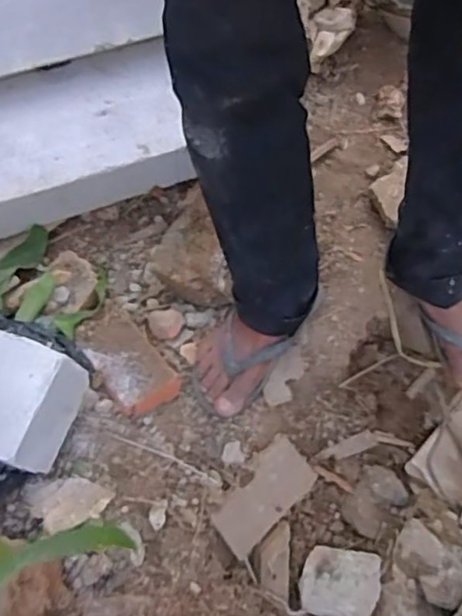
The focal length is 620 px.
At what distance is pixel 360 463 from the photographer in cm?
85.4

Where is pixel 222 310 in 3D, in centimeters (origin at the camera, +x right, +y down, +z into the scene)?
(-1.1, 0.3, 91.0)

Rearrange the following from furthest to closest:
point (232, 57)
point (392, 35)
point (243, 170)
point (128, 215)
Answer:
point (392, 35) > point (128, 215) > point (243, 170) > point (232, 57)

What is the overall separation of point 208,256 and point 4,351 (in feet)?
0.971

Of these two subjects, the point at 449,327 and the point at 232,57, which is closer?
the point at 232,57

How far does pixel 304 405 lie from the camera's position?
0.858m

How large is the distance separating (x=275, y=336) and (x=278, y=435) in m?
0.129

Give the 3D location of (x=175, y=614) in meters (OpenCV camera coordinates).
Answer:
(-0.056, 0.322, 0.685)

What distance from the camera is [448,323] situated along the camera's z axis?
84.2 centimetres

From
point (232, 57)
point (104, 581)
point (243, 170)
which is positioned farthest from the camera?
point (104, 581)

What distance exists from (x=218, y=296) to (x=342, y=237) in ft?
0.727

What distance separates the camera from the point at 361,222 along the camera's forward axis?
3.152 feet

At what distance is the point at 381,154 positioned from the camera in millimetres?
1014

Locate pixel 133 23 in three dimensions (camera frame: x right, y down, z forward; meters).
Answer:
(-0.129, -0.380, 0.821)

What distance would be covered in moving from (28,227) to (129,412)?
309 mm

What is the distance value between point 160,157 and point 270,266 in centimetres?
25.4

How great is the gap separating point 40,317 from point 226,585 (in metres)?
0.400

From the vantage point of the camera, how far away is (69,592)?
2.234 ft

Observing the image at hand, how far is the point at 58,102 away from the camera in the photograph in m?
0.875

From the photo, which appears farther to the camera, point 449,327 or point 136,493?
point 449,327

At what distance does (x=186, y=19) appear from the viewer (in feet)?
1.639

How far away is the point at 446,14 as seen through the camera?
1.678ft
